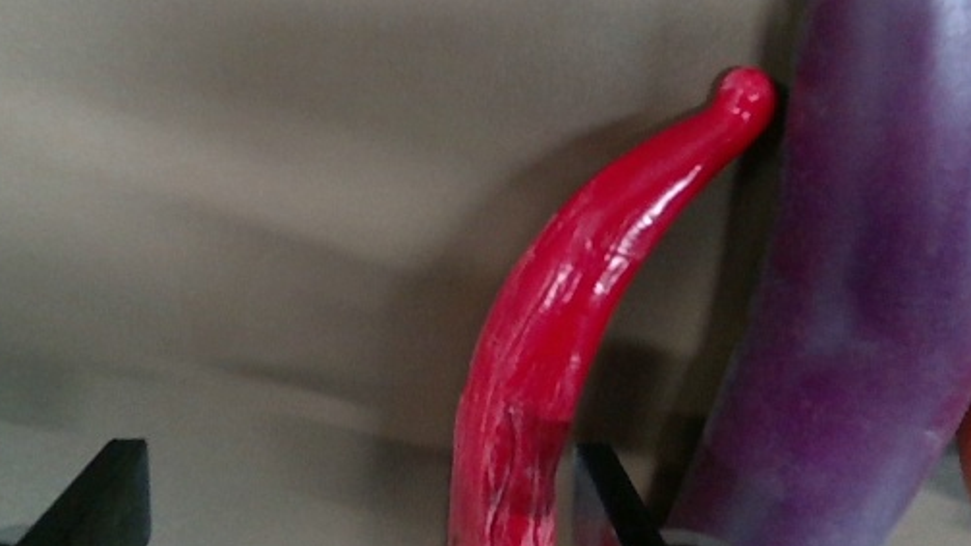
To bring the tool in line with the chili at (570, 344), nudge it right.
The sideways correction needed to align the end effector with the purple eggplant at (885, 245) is 9.0 centimeters to the right.
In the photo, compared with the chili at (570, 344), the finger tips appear lower.
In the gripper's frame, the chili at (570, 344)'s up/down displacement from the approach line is 3.1 centimeters up.
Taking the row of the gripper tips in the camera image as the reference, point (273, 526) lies below it.
